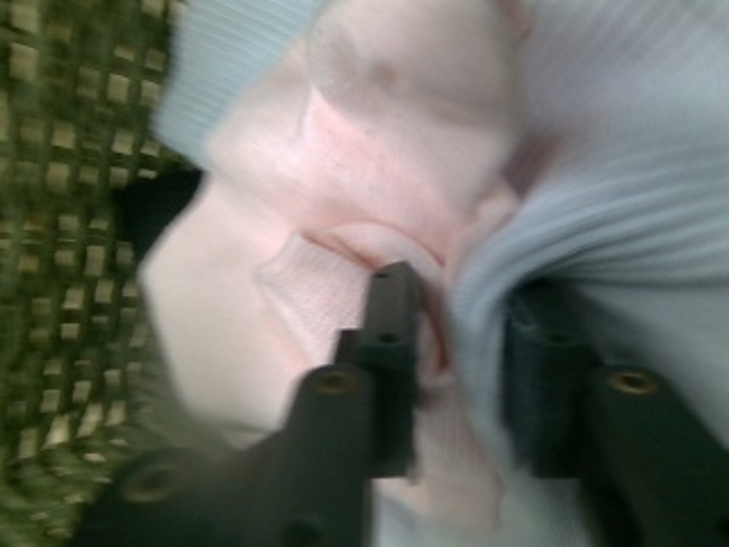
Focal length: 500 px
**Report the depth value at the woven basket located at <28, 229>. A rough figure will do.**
approximately 0.15 m

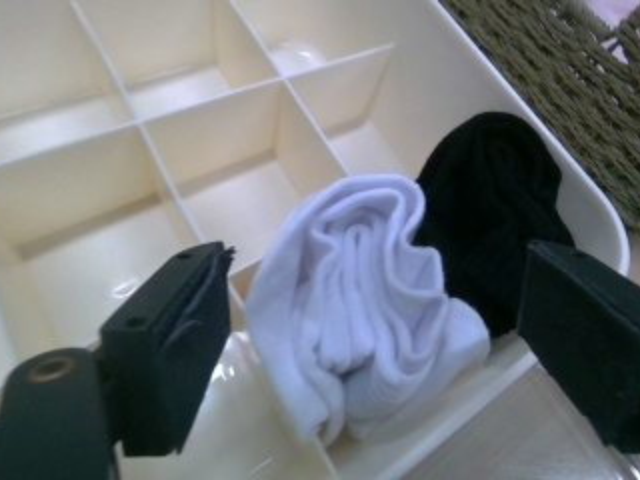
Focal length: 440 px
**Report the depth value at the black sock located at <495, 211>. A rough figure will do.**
approximately 0.14 m

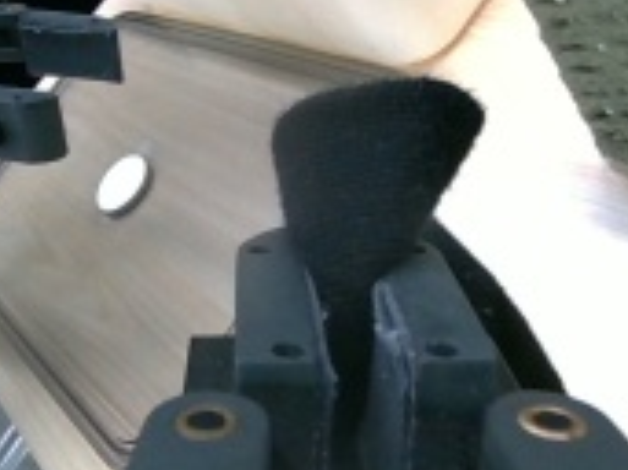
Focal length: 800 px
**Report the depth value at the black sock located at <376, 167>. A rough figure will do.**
approximately 0.10 m

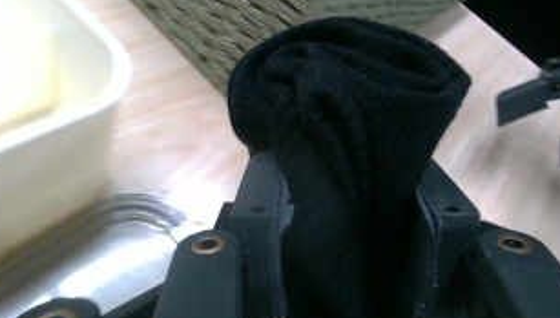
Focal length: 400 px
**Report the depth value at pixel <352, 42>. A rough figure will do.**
approximately 0.09 m

